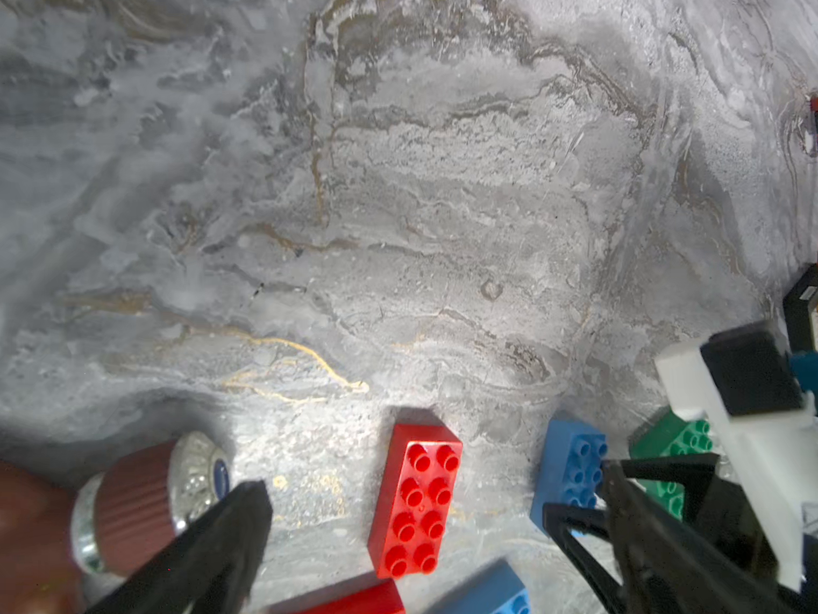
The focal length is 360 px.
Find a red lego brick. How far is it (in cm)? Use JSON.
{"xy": [422, 464], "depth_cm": 17.2}
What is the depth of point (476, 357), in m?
0.202
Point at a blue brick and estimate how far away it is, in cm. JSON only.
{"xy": [486, 609], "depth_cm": 21.0}
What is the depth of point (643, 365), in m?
0.268
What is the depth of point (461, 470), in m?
0.208
